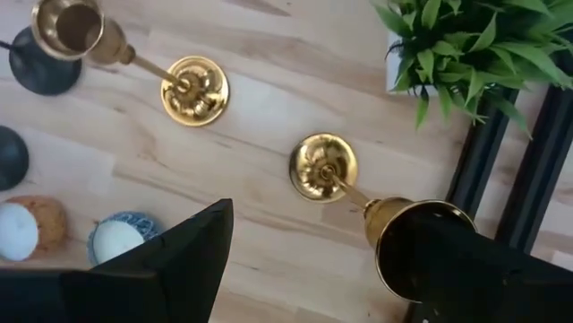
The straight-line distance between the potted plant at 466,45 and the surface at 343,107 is 5 inches.
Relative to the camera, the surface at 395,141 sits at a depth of 10 inches.
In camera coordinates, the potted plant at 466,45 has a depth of 6 inches.
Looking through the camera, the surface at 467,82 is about 6 inches away.
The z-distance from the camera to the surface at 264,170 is 11 inches.
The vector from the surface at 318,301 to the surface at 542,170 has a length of 9 inches.
